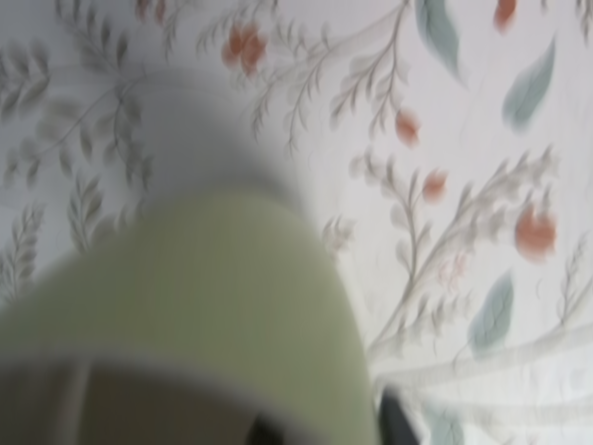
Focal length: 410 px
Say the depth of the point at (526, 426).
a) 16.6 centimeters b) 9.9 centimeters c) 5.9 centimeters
a) 16.6 centimeters
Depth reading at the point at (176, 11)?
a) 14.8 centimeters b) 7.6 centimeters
a) 14.8 centimeters
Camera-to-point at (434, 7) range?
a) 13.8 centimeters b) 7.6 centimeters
a) 13.8 centimeters
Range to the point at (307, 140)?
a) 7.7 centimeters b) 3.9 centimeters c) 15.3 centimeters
c) 15.3 centimeters
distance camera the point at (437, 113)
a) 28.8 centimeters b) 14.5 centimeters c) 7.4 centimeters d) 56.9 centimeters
b) 14.5 centimeters
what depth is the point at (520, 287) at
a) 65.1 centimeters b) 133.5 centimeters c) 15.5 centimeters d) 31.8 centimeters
c) 15.5 centimeters
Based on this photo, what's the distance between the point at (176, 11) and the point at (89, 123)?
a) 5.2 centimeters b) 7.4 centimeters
a) 5.2 centimeters
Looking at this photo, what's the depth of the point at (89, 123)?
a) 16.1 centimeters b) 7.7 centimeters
a) 16.1 centimeters
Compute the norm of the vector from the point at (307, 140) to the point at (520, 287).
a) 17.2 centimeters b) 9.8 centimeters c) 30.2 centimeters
b) 9.8 centimeters
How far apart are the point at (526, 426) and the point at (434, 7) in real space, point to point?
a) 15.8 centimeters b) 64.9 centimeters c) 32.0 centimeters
a) 15.8 centimeters
